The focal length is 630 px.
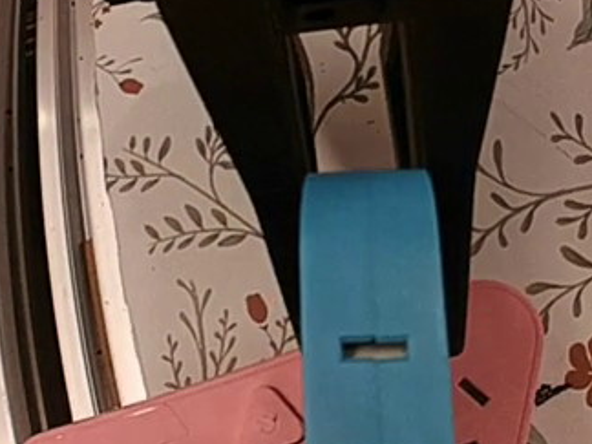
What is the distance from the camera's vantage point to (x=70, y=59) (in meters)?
0.212

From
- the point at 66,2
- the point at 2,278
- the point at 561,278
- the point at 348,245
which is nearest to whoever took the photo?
the point at 348,245

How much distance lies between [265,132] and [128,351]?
10.6 centimetres

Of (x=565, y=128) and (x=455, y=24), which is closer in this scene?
(x=455, y=24)

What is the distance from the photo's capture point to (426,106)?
9.1 centimetres

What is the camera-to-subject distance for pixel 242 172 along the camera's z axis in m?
0.096

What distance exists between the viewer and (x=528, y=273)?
0.546 ft

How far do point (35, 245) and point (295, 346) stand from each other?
0.297 feet

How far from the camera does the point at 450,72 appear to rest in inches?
3.51

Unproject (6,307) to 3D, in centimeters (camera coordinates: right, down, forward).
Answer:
(-9.3, 2.9, 18.5)

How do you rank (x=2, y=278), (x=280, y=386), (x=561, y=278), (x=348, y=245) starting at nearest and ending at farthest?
(x=348, y=245), (x=280, y=386), (x=561, y=278), (x=2, y=278)

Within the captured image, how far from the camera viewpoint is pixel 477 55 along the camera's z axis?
0.288ft

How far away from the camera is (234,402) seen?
138 mm

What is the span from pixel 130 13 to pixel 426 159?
0.159 metres

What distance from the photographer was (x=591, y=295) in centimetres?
16.2

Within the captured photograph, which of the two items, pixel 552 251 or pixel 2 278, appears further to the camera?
pixel 2 278

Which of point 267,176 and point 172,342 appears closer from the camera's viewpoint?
point 267,176

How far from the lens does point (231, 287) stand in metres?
0.176

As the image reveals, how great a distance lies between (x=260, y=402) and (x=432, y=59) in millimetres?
86

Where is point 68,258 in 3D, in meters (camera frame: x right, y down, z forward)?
(-0.072, 0.012, 0.188)

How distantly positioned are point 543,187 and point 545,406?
64 mm

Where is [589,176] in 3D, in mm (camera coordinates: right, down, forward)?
(88, -13, 173)

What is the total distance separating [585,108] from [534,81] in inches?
0.75
